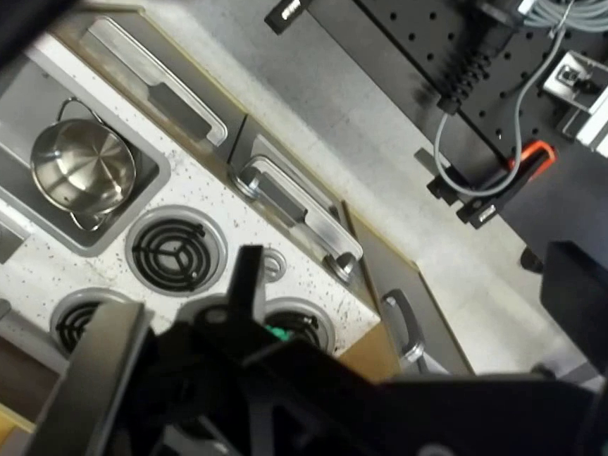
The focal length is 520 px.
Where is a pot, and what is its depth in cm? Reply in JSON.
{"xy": [82, 168], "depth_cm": 64.9}
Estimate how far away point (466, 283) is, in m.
1.398
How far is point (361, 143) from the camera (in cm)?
125.2
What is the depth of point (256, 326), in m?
0.111
